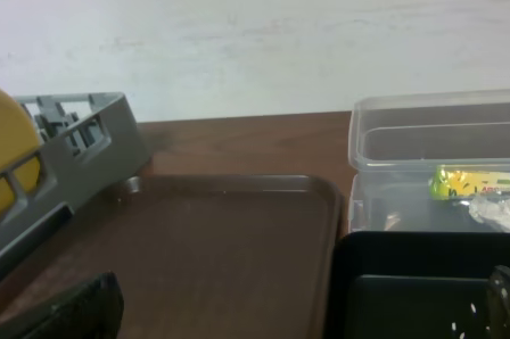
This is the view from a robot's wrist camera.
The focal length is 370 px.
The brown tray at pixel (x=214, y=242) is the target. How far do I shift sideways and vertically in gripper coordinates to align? Left by 8.3 cm, then down by 15.1 cm
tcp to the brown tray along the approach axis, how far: 23.1 cm
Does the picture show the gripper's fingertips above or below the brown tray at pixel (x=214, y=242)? Below
